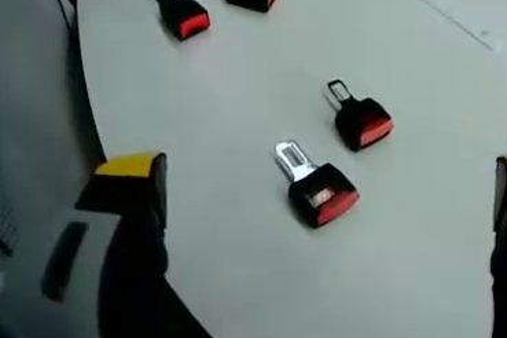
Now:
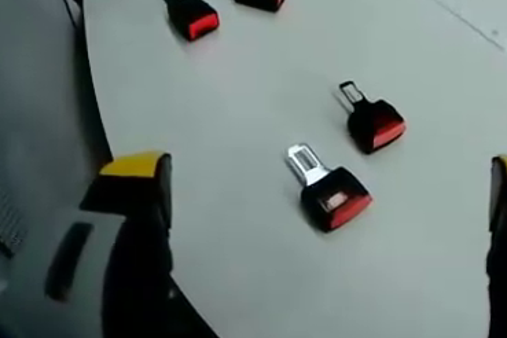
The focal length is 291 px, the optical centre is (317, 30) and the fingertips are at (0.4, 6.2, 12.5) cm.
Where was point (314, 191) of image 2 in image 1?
[301, 187]
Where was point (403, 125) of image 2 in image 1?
[390, 123]
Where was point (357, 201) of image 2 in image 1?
[345, 197]
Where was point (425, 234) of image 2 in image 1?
[414, 231]
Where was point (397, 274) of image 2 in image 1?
[387, 271]
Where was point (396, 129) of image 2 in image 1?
[384, 127]
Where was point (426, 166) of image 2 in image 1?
[415, 164]
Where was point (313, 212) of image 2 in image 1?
[302, 208]
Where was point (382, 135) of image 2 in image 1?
[370, 132]
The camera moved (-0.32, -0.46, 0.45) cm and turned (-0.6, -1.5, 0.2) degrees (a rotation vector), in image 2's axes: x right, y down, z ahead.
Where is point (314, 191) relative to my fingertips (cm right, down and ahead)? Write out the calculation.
In image 1: (301, 187)
Lens distortion: too large to triangulate
Estimated depth ≈ 21.6 cm
Right of the camera ≈ -0.3 cm
Down from the camera ≈ 13.4 cm
From the fingertips = (right, down, depth) − fingertips = (-0.3, 13.4, 21.6) − (0.4, 6.2, 12.5) = (-0.7, 7.2, 9.1) cm
Between the fingers? no
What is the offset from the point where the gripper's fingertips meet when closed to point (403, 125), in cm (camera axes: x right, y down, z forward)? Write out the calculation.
In image 1: (390, 123)
Lens distortion: small
With the camera's turn undone = (390, 123) rotated by (0.6, 1.5, -0.2) degrees = (398, 120)
Parallax in x = 398 − 403 = -5 px, too small to triangulate
Estimated depth ≈ 28.0 cm
Right of the camera ≈ 8.8 cm
Down from the camera ≈ 9.8 cm
From the fingertips = (right, down, depth) − fingertips = (8.8, 9.8, 28.0) − (0.4, 6.2, 12.5) = (8.4, 3.6, 15.5) cm
Between the fingers? no
